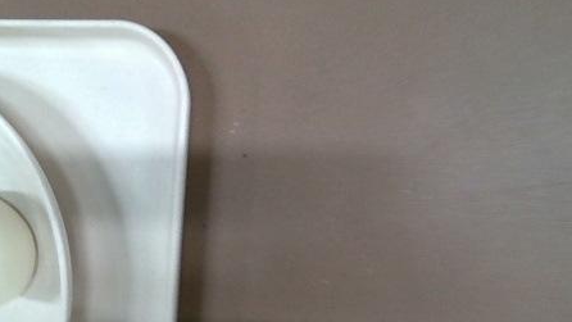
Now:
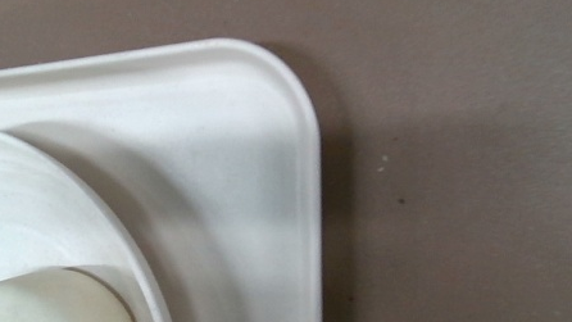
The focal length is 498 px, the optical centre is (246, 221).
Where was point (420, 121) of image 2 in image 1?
[260, 98]
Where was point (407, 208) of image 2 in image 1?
[247, 159]
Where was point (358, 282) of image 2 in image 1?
[210, 210]
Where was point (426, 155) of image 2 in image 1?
[262, 123]
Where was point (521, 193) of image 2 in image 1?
[319, 153]
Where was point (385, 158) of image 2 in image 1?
[235, 122]
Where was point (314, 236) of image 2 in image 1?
[181, 173]
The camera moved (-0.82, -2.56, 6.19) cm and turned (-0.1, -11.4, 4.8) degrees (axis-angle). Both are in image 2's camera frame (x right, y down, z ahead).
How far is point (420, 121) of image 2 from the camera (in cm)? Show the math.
In image 1: (260, 98)
Lens distortion: small
Corrected for the turn = (260, 98) rotated by (0.1, 11.4, -4.8) degrees = (350, 89)
Parallax in x = 350 − 420 = -70 px
Pixels from centre = 350 − 246 = 104 px
Depth = (focal length × move right − pixels from centre × move ahead) ÷ parallax = (498 × (-0.82) − 104 × 6.19) ÷ (-70) = (-408.36 − 643.76) ÷ (-70) = -1052.12 ÷ (-70) = 15.0 cm
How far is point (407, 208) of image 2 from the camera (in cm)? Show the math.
In image 1: (247, 159)
Lens distortion: small
Corrected for the turn = (247, 159) rotated by (0.1, 11.4, -4.8) degrees = (342, 153)
Parallax in x = 342 − 407 = -65 px
Pixels from centre = 342 − 246 = 96 px
Depth = (focal length × move right − pixels from centre × move ahead) ÷ parallax = (498 × (-0.82) − 96 × 6.19) ÷ (-65) = (-408.36 − 594.24) ÷ (-65) = -1002.6 ÷ (-65) = 15.4 cm
